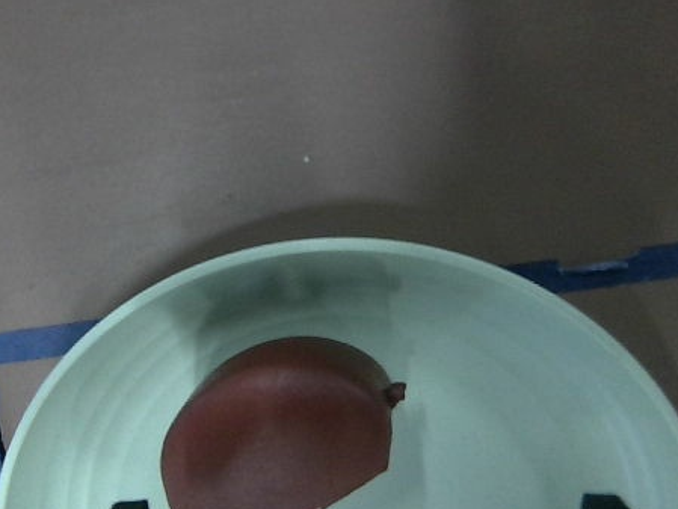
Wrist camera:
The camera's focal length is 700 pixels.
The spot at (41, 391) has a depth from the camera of 17.7 cm.
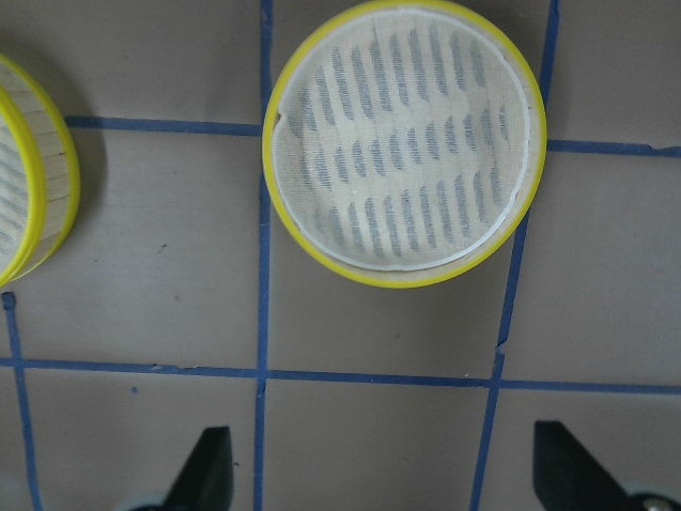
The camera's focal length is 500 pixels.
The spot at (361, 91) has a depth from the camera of 40.7 cm.
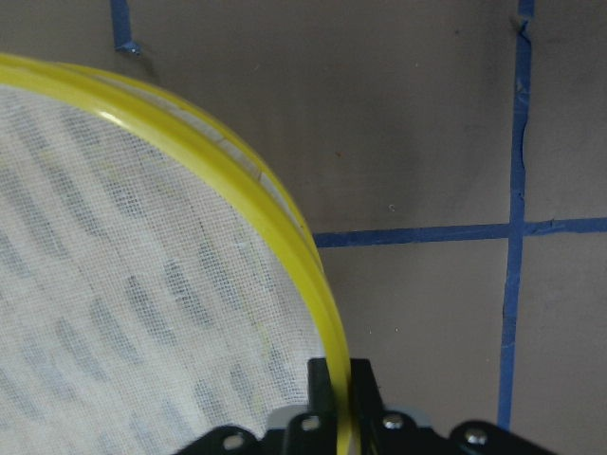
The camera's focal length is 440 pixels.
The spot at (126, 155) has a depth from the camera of 14.7 cm.
